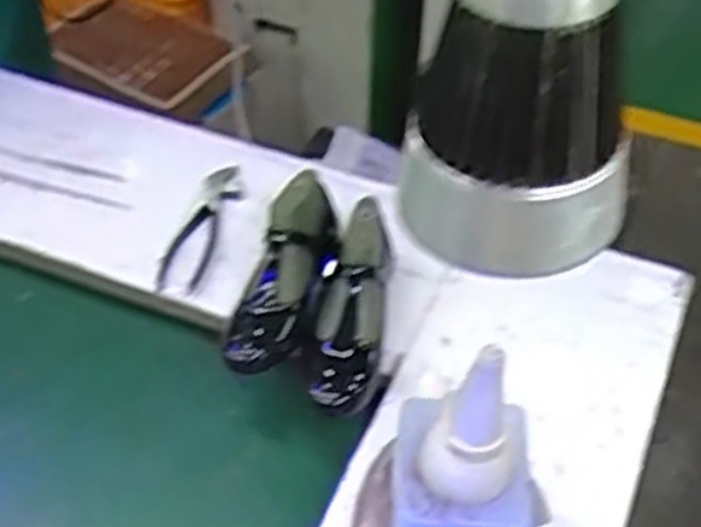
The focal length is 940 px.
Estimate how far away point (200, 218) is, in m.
1.06
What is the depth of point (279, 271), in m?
0.91
